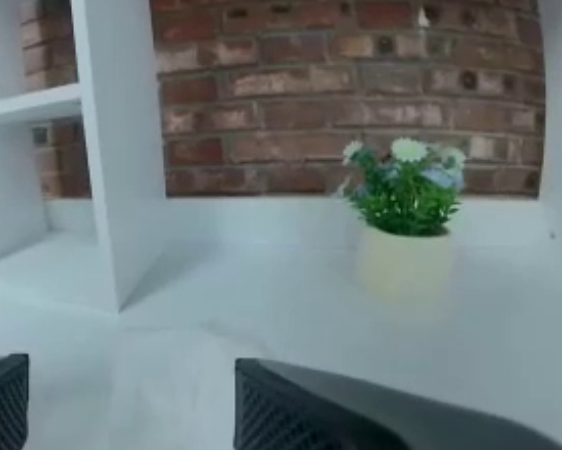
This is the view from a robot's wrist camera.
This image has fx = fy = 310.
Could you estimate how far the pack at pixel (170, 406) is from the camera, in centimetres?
21.7 cm
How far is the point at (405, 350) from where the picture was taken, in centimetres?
31.7 cm
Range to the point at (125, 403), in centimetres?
20.6 cm
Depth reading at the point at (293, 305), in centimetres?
37.6 cm
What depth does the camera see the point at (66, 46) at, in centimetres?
46.0 cm
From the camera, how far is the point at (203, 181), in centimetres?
58.2 cm
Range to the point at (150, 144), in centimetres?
40.1 cm
